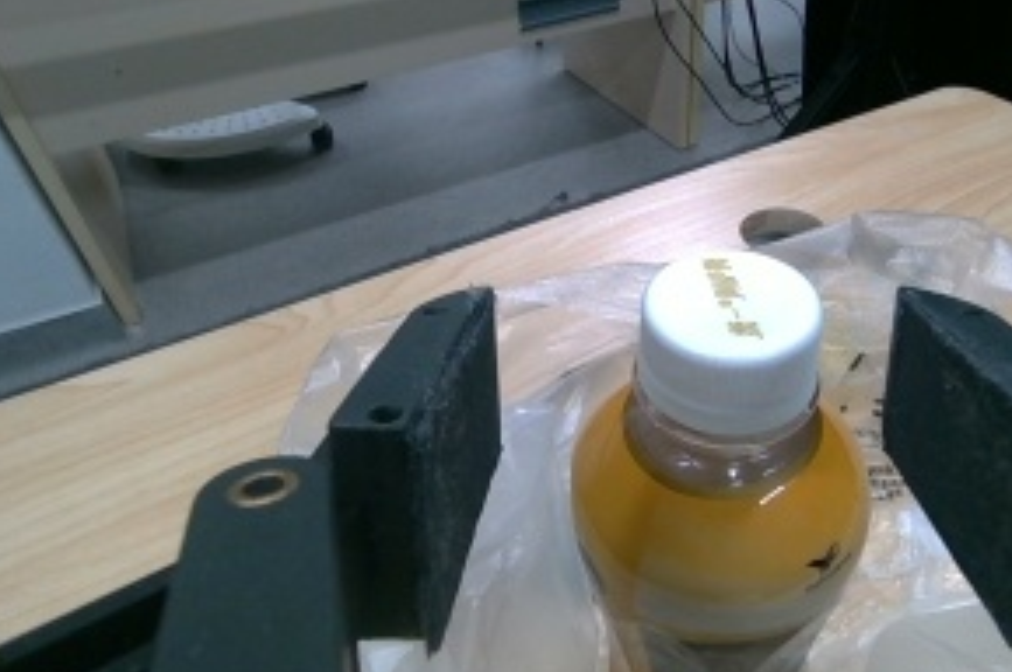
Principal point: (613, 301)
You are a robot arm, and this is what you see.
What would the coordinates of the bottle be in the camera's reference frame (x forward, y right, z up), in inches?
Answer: (5.0, 0.7, -1.1)
